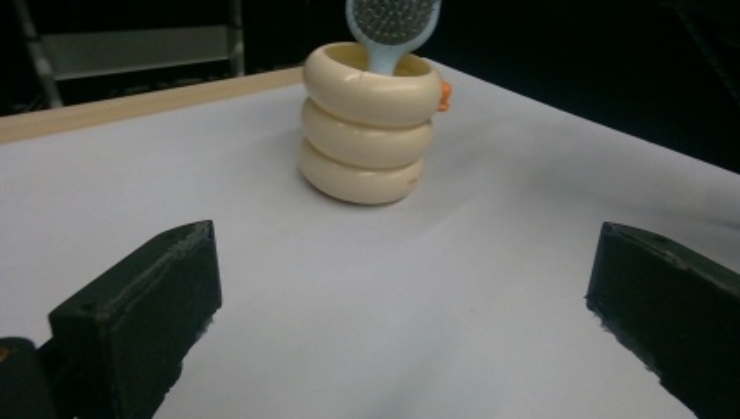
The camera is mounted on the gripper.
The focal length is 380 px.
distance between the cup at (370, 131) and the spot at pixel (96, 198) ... 19.1 cm
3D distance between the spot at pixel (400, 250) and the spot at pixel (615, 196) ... 26.0 cm
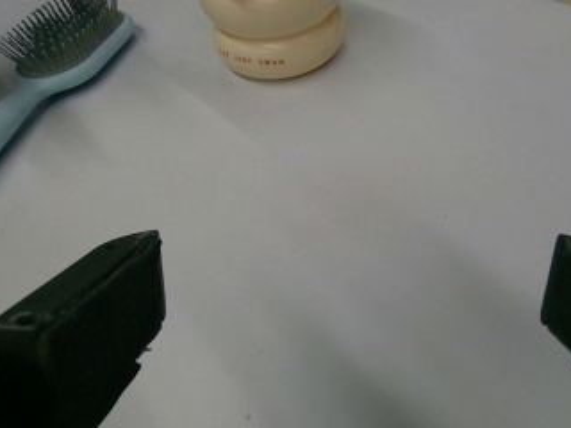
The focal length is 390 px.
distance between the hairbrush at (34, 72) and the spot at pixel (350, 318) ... 30.6 cm
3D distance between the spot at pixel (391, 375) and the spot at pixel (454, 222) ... 8.5 cm
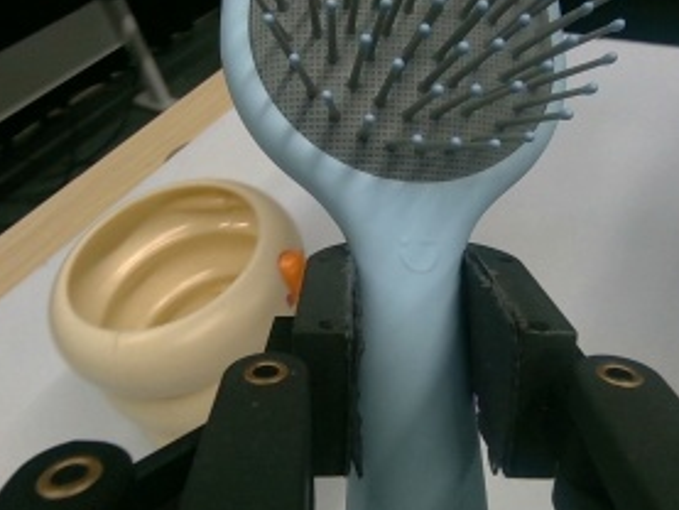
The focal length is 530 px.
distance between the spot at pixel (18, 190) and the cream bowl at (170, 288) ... 173.6 cm
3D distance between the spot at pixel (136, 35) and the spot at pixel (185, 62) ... 35.9 cm
